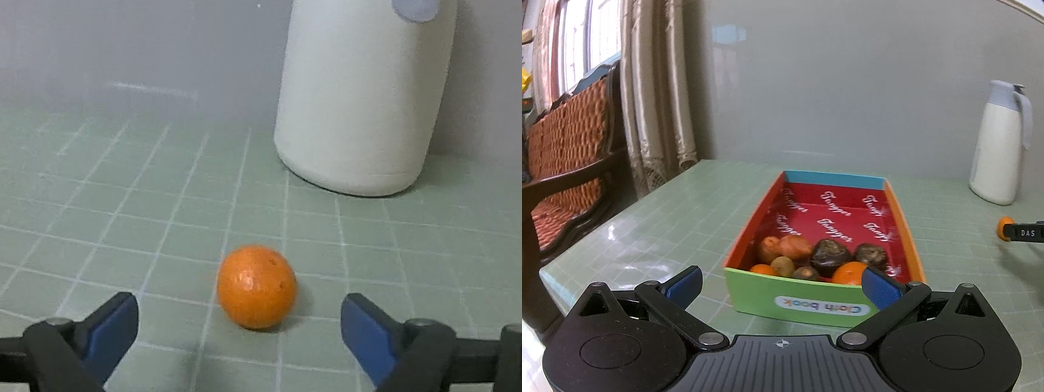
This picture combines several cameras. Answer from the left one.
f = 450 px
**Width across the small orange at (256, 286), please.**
Approx. 1.4 in

